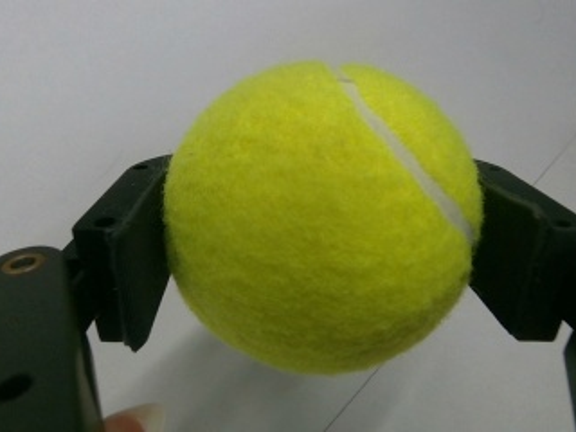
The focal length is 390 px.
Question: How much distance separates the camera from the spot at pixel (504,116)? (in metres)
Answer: 0.229 m.

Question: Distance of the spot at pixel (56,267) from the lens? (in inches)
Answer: 2.8 in.

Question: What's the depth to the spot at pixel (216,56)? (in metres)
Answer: 0.220 m.

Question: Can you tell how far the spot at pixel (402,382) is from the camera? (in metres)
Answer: 0.144 m.

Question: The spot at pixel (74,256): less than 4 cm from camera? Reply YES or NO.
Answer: NO.

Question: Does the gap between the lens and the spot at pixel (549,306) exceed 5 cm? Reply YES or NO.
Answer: YES.

